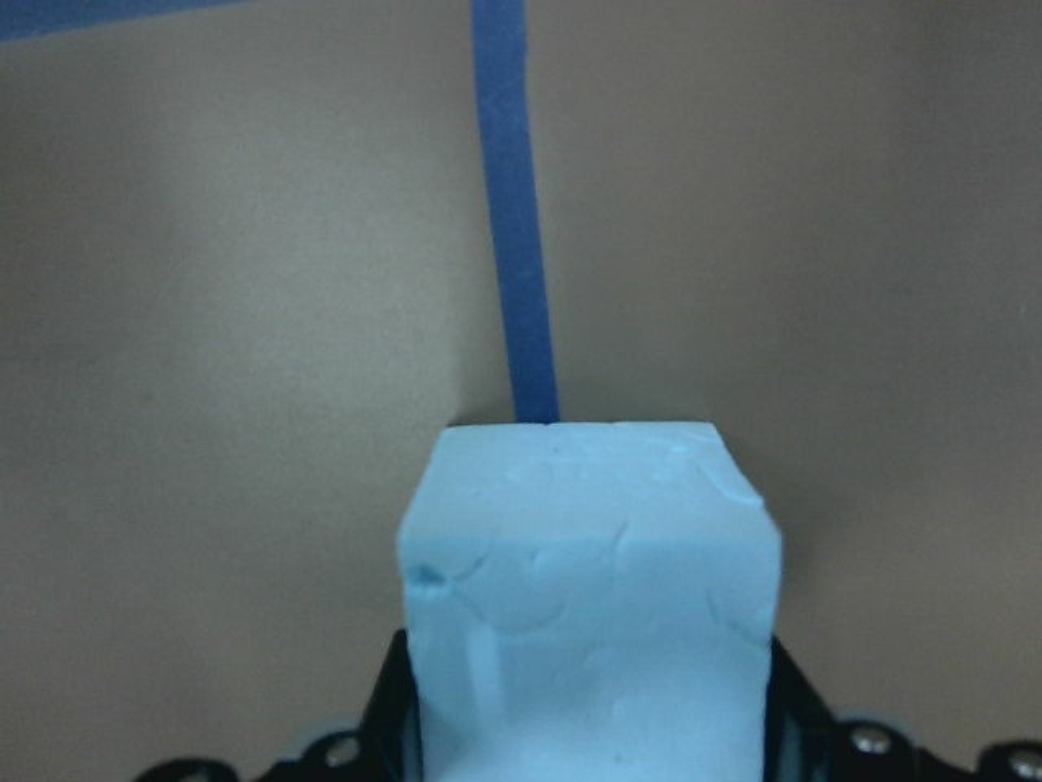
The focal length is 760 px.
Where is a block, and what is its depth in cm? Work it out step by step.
Pixel: (591, 566)
Opposite edges: (406, 601), (775, 601)
Size in pixels = 775 - 406 = 369 px
Physical size ≈ 5.7 cm
Depth = focal length × physical size / size in pixels = 760 × 5.7 / 369 = 11.7 cm
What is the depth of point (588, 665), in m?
0.121
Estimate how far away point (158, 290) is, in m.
0.166
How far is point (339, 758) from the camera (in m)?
0.111
